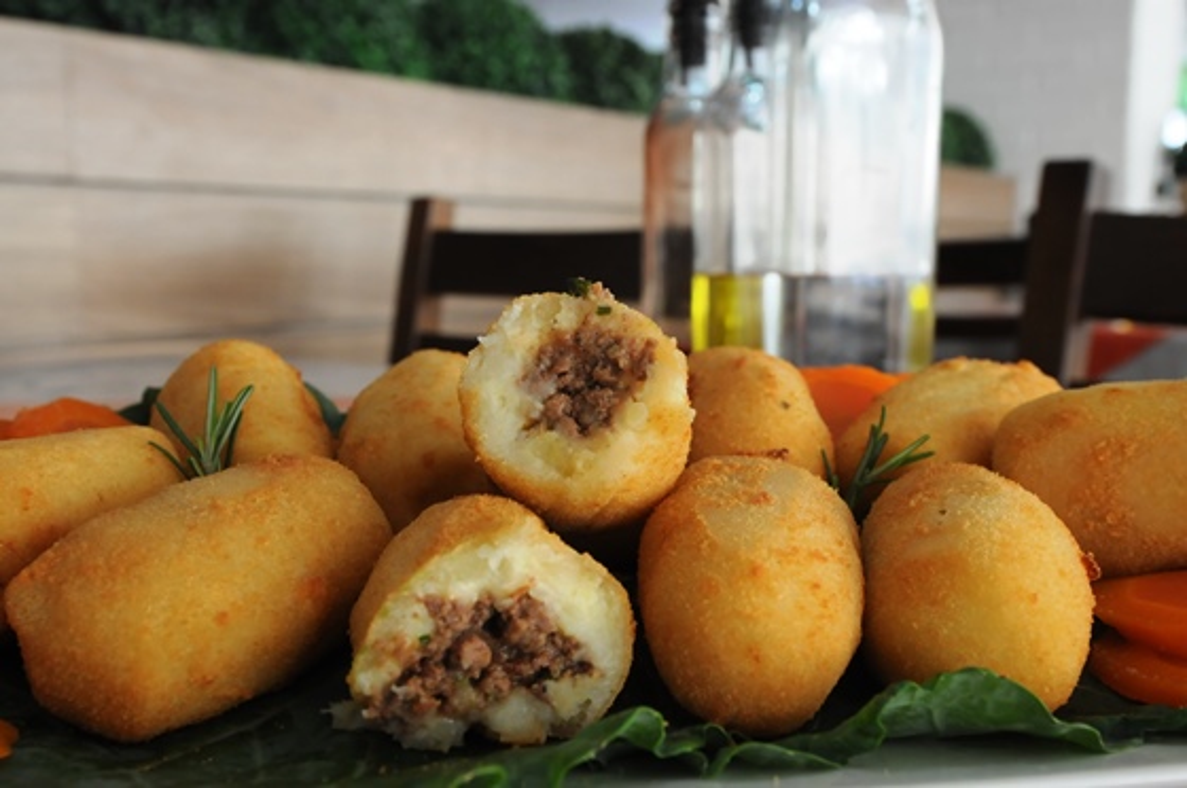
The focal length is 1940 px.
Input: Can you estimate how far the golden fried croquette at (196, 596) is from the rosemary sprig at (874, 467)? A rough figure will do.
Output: 147 mm
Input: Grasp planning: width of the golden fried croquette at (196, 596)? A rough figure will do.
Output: 41 mm
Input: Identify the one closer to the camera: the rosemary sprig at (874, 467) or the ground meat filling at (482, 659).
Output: the ground meat filling
